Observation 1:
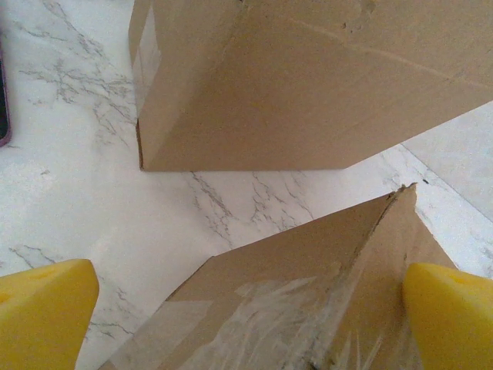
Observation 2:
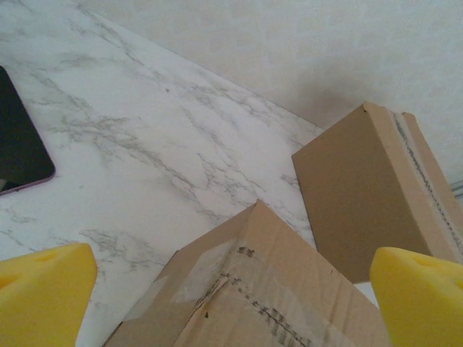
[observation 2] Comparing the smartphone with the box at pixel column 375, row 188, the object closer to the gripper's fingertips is the smartphone.
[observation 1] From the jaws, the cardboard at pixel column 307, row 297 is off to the right as seen in the photo.
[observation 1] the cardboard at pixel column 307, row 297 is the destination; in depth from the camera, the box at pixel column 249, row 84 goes closer
